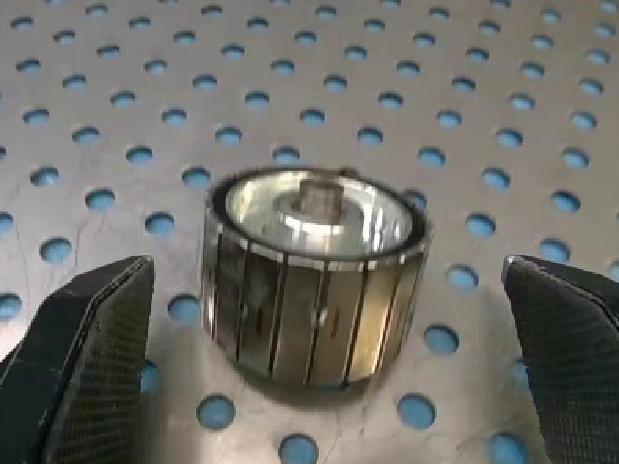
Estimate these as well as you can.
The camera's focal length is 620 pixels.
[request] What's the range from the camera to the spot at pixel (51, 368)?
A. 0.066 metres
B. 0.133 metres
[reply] A
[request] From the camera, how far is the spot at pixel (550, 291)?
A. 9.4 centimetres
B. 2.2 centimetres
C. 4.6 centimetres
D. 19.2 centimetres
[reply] A
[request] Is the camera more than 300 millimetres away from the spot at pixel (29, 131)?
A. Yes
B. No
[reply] B
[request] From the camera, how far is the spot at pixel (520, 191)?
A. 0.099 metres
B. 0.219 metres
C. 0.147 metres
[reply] C
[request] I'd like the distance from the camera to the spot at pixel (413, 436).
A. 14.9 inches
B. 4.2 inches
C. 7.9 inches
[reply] B
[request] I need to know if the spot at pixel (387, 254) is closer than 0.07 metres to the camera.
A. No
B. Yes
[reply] A
